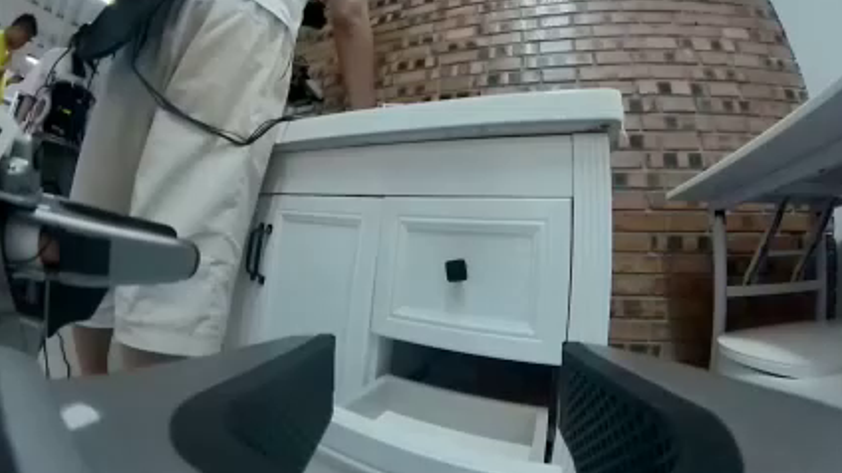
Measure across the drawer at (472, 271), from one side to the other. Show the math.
Real size ≈ 20.6 cm
Opposite edges: (467, 351), (478, 200)
Apparent size = √((478 - 467)² + (351 - 200)²) = 151 px
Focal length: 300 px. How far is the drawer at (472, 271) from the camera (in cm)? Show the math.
Depth = focal length · real size / apparent size = 300 · 20.6 / 151 = 40.9 cm
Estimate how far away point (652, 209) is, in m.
0.71
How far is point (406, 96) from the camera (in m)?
1.09
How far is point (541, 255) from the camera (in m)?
0.37
